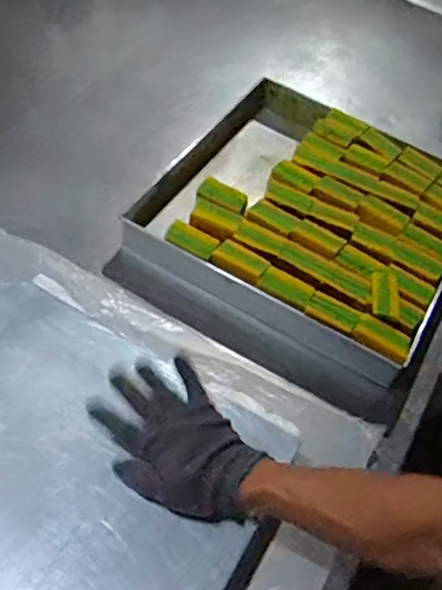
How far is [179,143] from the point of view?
113.2cm

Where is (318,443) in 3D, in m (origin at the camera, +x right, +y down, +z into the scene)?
(0.123, 0.187, 0.772)

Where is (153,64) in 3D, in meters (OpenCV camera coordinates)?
(-0.149, -0.510, 1.337)

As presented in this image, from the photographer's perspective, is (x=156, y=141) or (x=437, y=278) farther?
(x=156, y=141)

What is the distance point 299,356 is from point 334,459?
158mm

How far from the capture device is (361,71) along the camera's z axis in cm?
124.0

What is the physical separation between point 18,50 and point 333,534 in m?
1.182

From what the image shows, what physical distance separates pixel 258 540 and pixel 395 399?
11.90 inches

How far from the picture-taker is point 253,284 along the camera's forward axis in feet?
2.666

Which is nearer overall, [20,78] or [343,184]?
[343,184]

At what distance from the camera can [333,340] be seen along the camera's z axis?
2.650ft

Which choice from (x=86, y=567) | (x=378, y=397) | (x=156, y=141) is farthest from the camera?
(x=156, y=141)

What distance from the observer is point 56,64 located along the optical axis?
1.306 m

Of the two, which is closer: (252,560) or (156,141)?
(252,560)

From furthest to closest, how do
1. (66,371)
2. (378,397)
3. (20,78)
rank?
(20,78) → (378,397) → (66,371)

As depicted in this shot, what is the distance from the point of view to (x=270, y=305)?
2.697 feet

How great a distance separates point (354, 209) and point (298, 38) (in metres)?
0.632

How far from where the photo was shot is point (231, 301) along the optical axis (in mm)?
855

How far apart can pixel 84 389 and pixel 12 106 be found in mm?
888

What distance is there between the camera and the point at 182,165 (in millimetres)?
985

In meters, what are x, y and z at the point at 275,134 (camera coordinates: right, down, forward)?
(0.099, -0.293, 1.102)

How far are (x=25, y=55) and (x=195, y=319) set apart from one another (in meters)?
0.779

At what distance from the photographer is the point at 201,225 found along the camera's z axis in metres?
0.866
